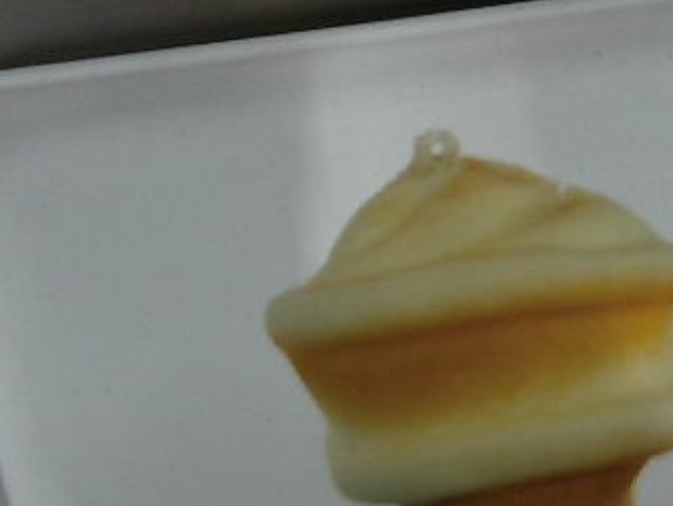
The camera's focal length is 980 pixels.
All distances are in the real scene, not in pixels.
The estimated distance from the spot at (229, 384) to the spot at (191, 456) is 2.0 cm.
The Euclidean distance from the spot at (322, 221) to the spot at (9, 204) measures 6.3 cm.
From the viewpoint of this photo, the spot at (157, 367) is 22.0 cm away.
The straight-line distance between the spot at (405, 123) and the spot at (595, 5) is 4.5 cm.
